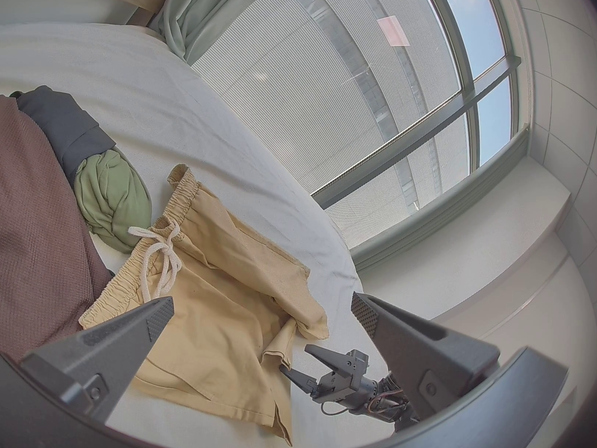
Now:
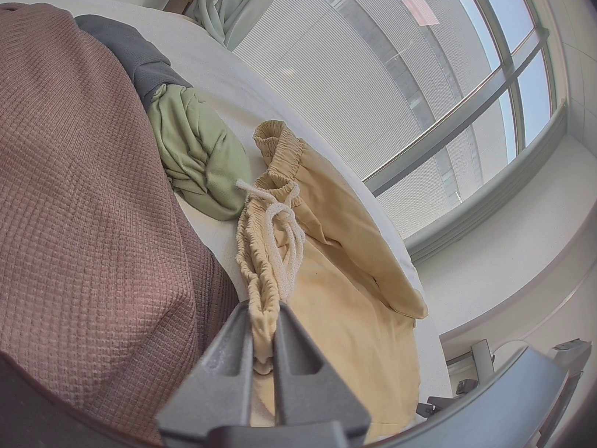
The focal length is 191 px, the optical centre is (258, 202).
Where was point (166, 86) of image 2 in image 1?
[86, 161]
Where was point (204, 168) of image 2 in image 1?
[111, 220]
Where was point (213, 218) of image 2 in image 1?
[119, 251]
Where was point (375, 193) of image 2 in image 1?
[327, 205]
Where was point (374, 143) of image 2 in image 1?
[328, 158]
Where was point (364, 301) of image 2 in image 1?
[249, 315]
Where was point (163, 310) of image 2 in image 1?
[75, 307]
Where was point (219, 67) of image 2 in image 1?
[164, 95]
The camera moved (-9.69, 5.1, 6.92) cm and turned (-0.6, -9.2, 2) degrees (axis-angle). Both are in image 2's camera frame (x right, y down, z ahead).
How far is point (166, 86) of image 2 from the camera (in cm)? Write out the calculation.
Same point in image 1: (86, 161)
Lens distortion: too large to triangulate
Estimated depth ≈ 13.6 cm
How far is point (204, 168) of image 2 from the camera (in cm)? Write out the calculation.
Same point in image 1: (111, 220)
Lens distortion: too large to triangulate
Estimated depth ≈ 14.7 cm
